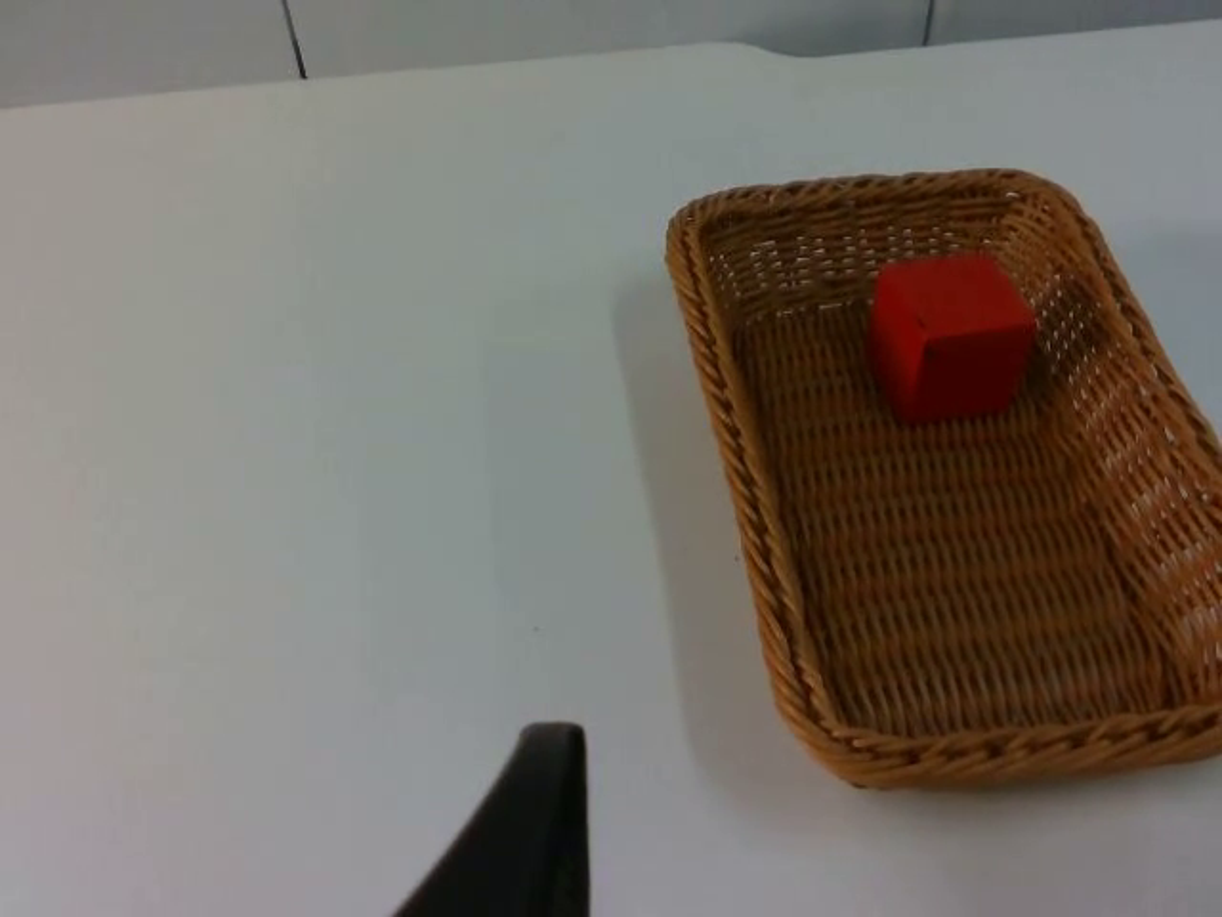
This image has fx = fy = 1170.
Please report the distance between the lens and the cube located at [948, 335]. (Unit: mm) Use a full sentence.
The cube located at [948, 335] has a depth from the camera of 473 millimeters.
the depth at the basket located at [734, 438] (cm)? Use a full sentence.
The estimated depth of the basket located at [734, 438] from the camera is 44.6 centimeters.
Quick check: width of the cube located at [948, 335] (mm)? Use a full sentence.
Side to side, the width of the cube located at [948, 335] is about 69 millimeters.
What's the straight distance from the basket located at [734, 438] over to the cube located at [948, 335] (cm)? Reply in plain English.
Straight-line distance, the basket located at [734, 438] to the cube located at [948, 335]: 10.2 centimeters.
